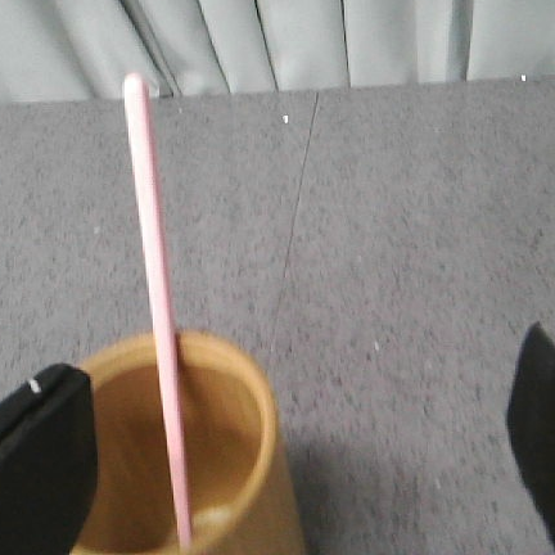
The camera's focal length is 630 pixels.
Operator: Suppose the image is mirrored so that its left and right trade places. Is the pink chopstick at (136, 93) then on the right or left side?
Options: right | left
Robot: right
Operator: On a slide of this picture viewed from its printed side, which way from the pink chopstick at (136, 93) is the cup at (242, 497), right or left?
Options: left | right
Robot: right
